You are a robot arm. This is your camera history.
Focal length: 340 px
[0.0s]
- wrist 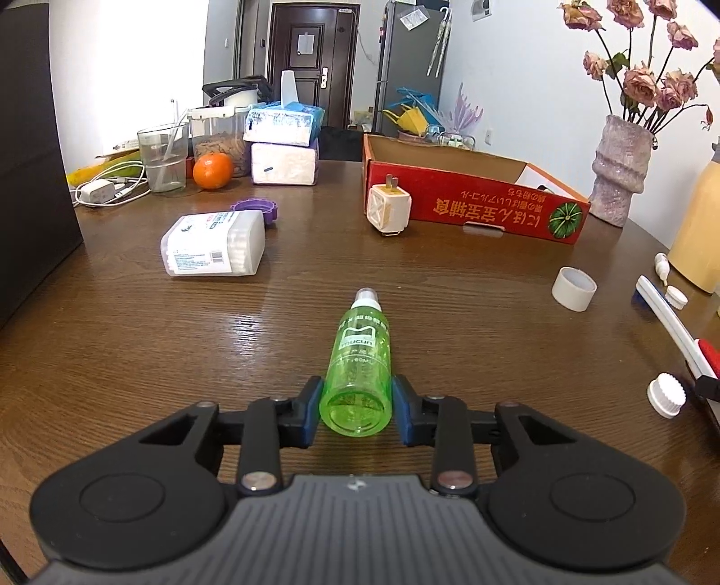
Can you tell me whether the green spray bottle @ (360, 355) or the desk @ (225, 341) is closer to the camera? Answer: The green spray bottle.
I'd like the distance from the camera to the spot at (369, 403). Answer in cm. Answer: 13.2 centimeters.
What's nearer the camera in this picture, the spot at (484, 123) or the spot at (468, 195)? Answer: The spot at (468, 195).
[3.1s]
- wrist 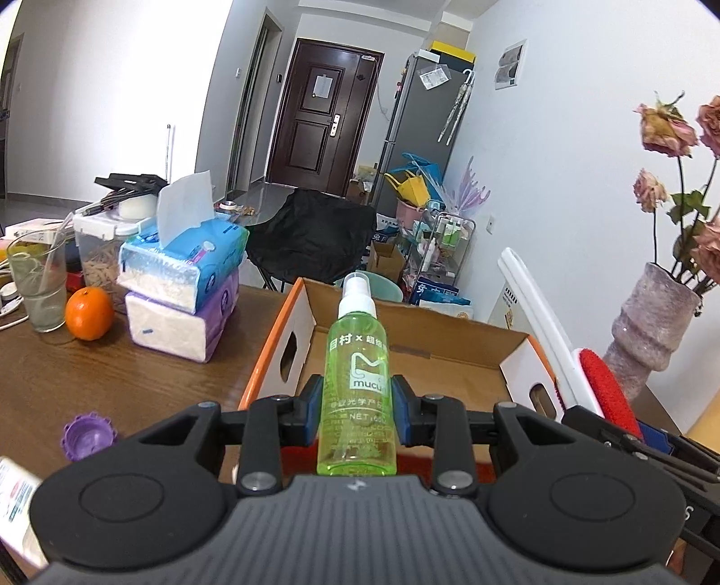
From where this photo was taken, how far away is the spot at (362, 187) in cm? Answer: 403.8 centimeters.
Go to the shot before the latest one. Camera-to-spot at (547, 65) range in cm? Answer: 105.8 centimeters.
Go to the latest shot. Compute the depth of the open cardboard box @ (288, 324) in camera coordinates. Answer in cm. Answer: 33.5 centimeters.
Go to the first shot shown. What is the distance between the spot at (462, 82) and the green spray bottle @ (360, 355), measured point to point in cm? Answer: 267.3 centimeters.
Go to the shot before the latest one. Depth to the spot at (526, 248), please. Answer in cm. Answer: 38.9 centimeters.
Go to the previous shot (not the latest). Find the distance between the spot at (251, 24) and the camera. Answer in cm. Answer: 279.2 centimeters.
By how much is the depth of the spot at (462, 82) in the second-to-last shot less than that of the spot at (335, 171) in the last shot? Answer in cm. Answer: 224.6 centimeters.
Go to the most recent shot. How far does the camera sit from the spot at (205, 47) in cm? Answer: 175.4 centimeters.
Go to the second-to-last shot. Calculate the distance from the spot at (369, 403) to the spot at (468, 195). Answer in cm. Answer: 33.8 centimeters.
